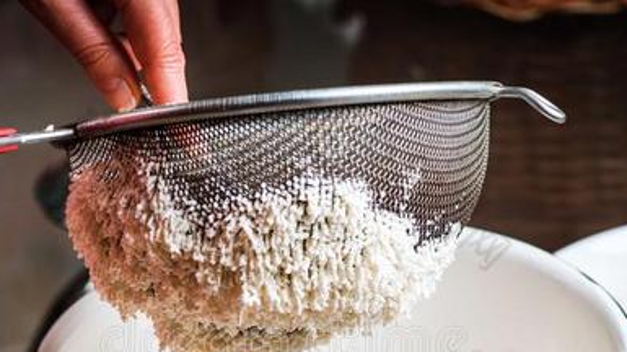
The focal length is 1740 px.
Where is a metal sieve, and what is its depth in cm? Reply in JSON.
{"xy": [305, 145], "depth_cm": 74.0}
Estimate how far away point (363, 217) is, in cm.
74.6
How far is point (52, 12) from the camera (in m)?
0.871
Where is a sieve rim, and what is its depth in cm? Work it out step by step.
Pixel: (311, 101)
Endpoints: (72, 126), (551, 101)
Span in the image = sqrt((551 - 72)^2 + (126 - 101)^2) = 480 px
Actual span ≈ 19.9 cm
Distance from the camera = focal length * actual span / span in the image = 1740 * 19.9 / 480 = 72.1 cm
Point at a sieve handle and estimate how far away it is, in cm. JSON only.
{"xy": [12, 137], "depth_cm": 74.7}
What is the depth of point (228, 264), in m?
0.730
